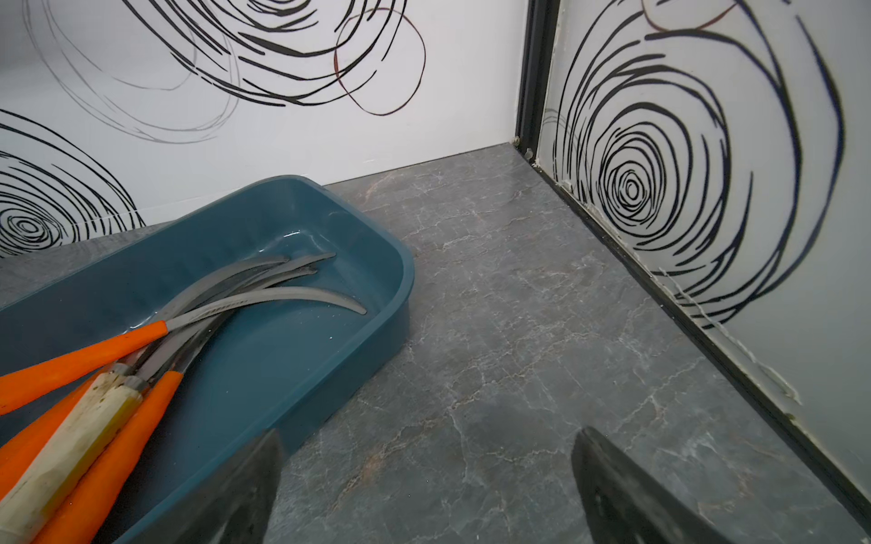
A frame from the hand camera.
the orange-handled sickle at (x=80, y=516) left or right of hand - left
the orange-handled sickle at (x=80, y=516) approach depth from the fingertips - 0.029 m
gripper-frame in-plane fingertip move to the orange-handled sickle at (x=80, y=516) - 0.192 m to the left, 0.100 m down
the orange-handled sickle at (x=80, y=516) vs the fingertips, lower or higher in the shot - lower
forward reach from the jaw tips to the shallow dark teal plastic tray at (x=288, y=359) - 0.137 m
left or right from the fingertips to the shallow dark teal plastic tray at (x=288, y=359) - left
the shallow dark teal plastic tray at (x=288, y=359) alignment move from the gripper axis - 0.120 m to the left, 0.090 m down
